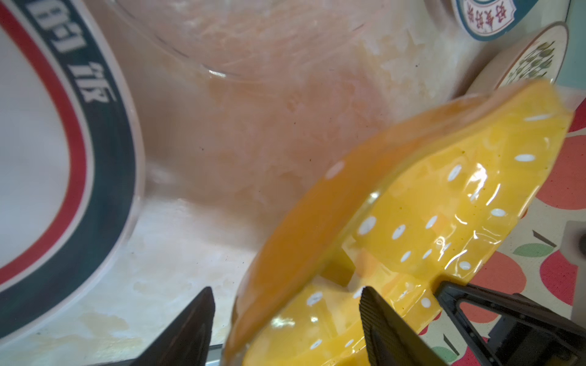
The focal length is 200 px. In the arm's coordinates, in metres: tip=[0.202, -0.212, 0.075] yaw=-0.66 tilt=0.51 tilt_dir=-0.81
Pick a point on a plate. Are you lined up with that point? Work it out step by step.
Plate: pixel (72, 154)
Spot straight below the gripper: (240, 213)
Gap right in the picture ≈ -0.064 m
Gap up in the picture ≈ 0.058 m
Picture right, in the arm's axes = (cos(yaw), sin(yaw)) = (cos(-0.66), sin(-0.66)) = (0.790, -0.613)
Picture up, in the arm's axes = (-sin(yaw), cos(yaw)) = (0.613, 0.790)
Move = gap right × picture right + gap up × picture up = -0.064 × (0.790, -0.613) + 0.058 × (0.613, 0.790) = (-0.015, 0.085) m
New position = tip + move = (0.202, -0.212) + (-0.015, 0.085) = (0.187, -0.127) m
Distance to move = √((-0.015)² + 0.085²) = 0.086 m
Lined up (within 0.02 m)? 0.086 ≥ 0.02, so no
